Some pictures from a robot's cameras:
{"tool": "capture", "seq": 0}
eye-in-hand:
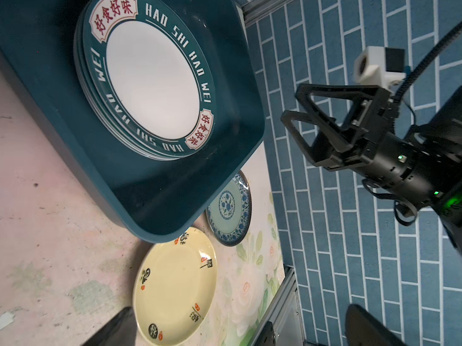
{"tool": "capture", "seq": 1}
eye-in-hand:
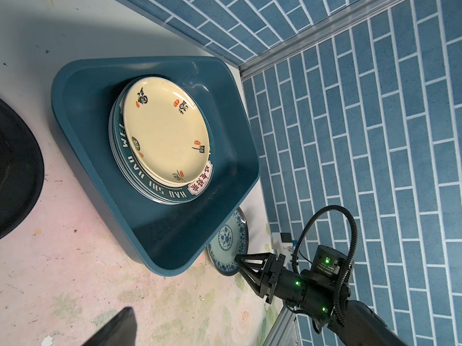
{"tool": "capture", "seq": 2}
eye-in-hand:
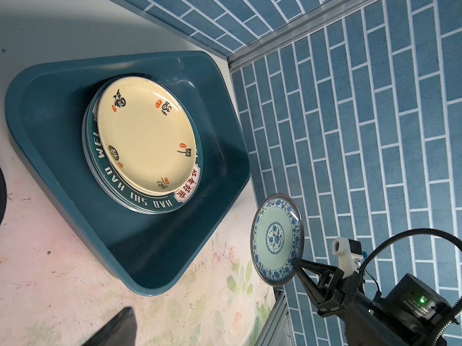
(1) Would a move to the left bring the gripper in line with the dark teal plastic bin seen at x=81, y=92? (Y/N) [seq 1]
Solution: Y
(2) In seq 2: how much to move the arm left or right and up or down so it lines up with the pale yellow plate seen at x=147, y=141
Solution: left: 12.9 cm, up: 1.0 cm
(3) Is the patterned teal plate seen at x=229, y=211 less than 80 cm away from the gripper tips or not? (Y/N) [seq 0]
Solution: Y
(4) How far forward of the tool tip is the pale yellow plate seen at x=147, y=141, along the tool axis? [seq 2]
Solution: around 24.3 cm
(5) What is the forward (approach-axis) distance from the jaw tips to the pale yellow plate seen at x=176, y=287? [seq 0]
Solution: around 16.5 cm
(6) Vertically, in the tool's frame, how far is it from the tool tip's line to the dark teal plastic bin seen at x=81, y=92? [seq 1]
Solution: up: 7.3 cm
